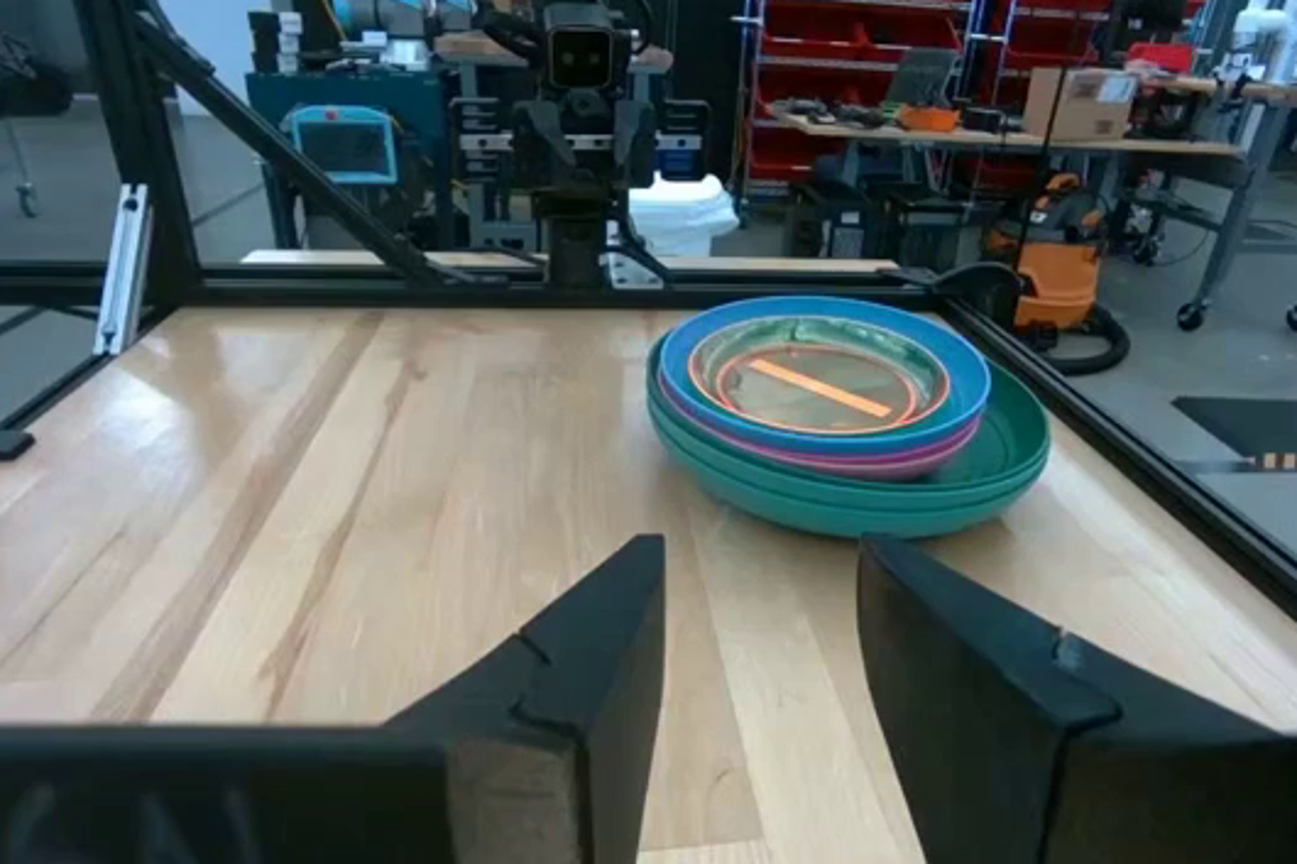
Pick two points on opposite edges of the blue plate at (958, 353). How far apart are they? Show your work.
Actual size ≈ 19.2 cm
Edge pixels: (661, 376), (989, 376)
Apparent size = 989 - 661 = 328 px
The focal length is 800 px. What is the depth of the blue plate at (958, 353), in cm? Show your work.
Depth = focal length × actual size / apparent size = 800 × 19.2 / 328 = 46.8 cm
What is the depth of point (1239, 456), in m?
2.349
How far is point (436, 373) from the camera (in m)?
0.609
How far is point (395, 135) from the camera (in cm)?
244.5
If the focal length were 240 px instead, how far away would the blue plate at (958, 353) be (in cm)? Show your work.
Depth = focal length × actual size / apparent size = 240 × 19.2 / 328 = 14.0 cm
